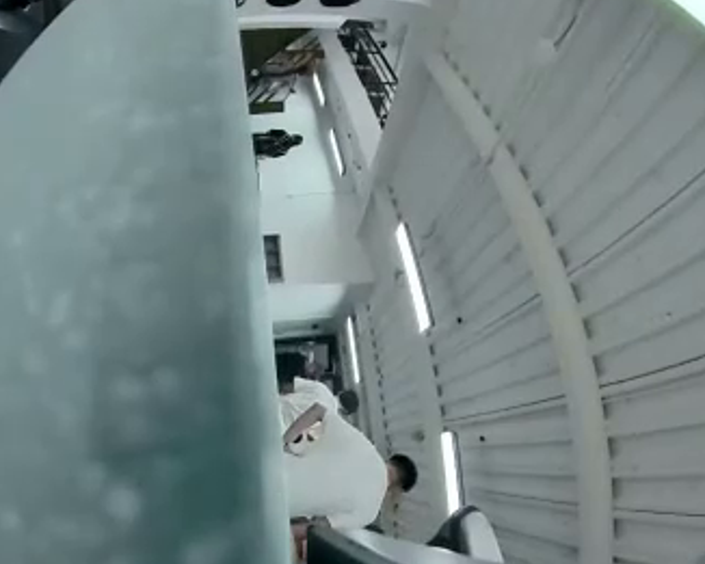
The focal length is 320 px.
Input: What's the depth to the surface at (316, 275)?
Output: 553.6 cm
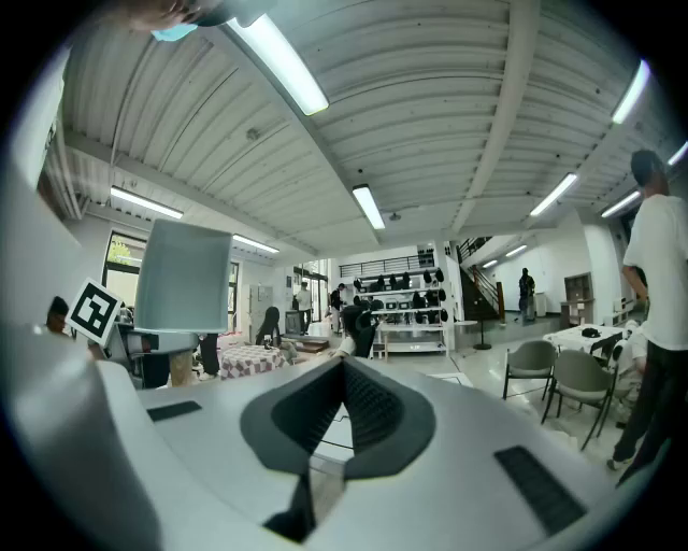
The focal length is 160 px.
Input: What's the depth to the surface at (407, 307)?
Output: 350.0 cm
